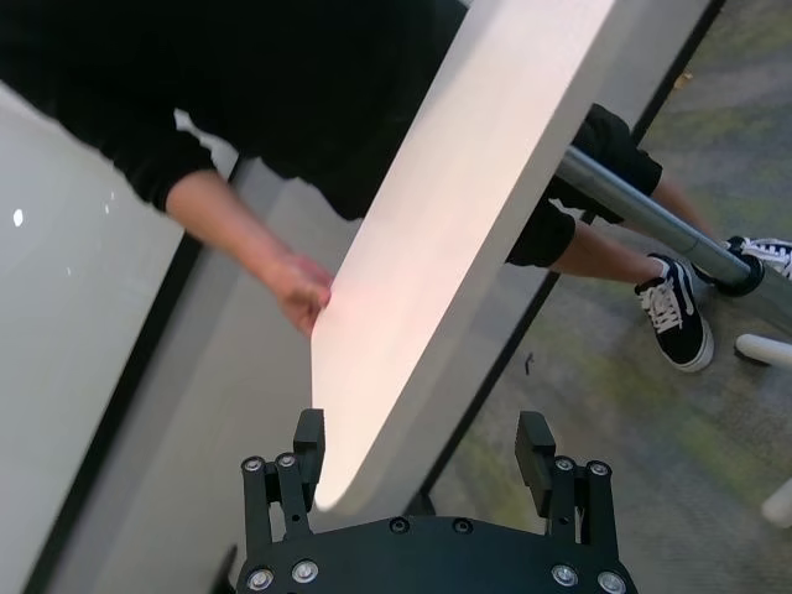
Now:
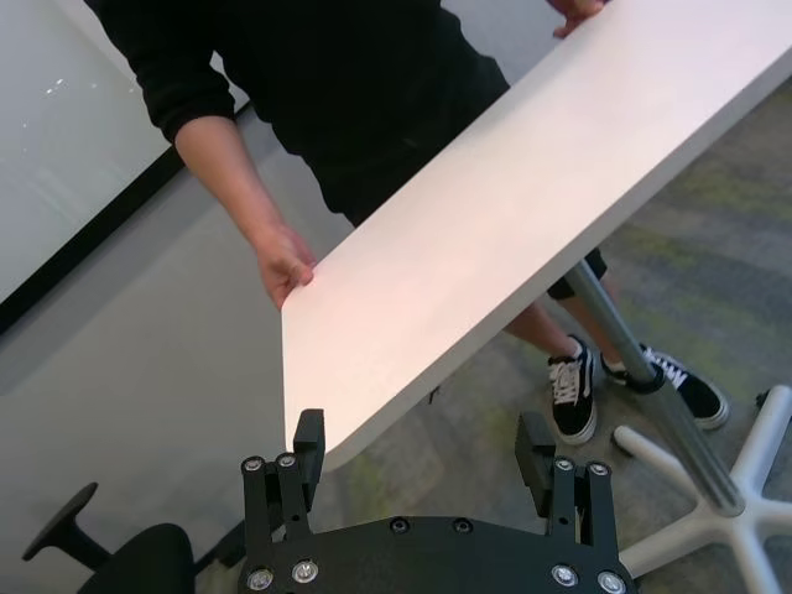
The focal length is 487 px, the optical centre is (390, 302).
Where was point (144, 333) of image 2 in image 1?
[233, 394]
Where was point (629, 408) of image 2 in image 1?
[744, 313]
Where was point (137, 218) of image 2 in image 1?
[189, 291]
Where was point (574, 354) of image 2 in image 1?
[662, 273]
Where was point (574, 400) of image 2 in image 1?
[678, 323]
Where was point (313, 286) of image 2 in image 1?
[332, 305]
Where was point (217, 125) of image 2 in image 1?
[197, 180]
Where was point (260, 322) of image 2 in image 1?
hidden
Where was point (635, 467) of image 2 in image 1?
[776, 375]
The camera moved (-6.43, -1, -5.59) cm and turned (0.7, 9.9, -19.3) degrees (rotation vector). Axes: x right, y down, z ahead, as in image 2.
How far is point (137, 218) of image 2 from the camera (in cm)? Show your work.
In image 1: (189, 291)
Lens distortion: small
Without the rotation = (189, 291) rotated by (-0.7, -9.9, 19.3) degrees = (100, 209)
Parallax in x = 100 - 137 = -37 px
Pixels from centre = 100 - 390 = -290 px
Depth = (focal length * move right - pixels from centre * move ahead) / parallax = (487 * (-6.43) - (-290) * (-5.59)) / (-37) = (-3131.41 - 1621.1) / (-37) = -4752.51 / (-37) = 128.4 cm
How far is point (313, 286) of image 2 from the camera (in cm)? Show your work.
In image 1: (332, 305)
Lens distortion: small
Without the rotation = (332, 305) rotated by (-0.7, -9.9, 19.3) degrees = (247, 277)
Parallax in x = 247 - 313 = -66 px
Pixels from centre = 247 - 390 = -143 px
Depth = (focal length * move right - pixels from centre * move ahead) / parallax = (487 * (-6.43) - (-143) * (-5.59)) / (-66) = (-3131.41 - 799.37) / (-66) = -3930.78 / (-66) = 59.6 cm
